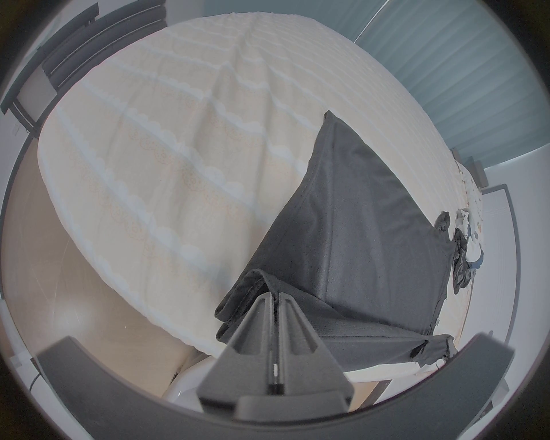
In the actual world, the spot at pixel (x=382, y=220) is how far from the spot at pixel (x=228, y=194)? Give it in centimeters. about 22.2 centimetres
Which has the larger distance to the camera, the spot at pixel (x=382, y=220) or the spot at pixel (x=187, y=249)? the spot at pixel (x=382, y=220)
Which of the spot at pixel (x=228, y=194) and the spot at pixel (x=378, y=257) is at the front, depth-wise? the spot at pixel (x=228, y=194)
